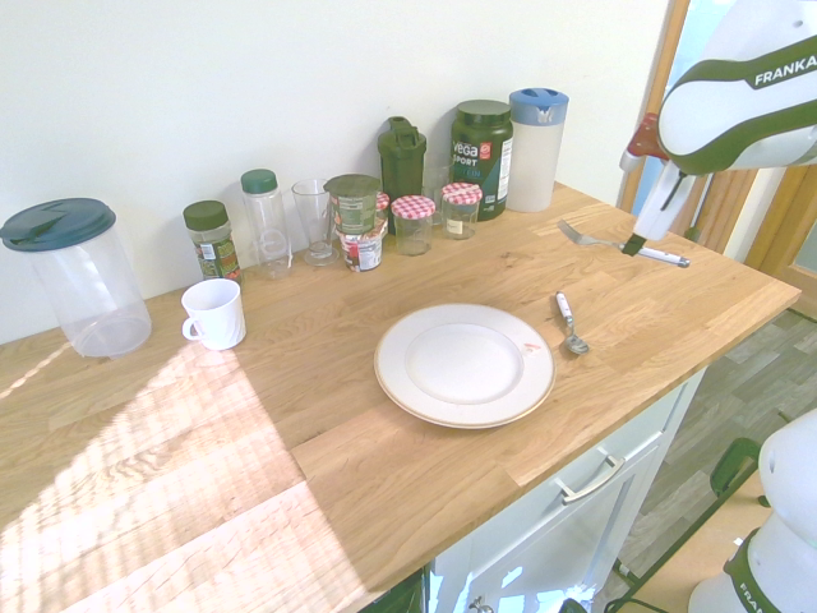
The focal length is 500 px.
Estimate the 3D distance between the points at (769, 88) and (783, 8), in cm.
13.9
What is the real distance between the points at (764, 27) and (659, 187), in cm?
16.7
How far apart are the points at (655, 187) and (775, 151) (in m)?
0.13
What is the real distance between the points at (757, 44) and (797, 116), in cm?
15.7
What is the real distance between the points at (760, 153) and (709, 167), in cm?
4.1
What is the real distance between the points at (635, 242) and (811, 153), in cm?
26.1
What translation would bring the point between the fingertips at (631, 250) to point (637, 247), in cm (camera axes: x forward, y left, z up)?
-2.6, 0.3, 0.3
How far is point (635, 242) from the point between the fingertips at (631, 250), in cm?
3.3
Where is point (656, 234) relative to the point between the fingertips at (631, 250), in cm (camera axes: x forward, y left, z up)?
-14.8, 3.5, 0.3
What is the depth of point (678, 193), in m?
0.56
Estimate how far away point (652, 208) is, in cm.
58.1
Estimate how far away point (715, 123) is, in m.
0.43
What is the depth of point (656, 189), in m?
0.57
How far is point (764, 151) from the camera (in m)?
0.44
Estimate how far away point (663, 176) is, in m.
0.57
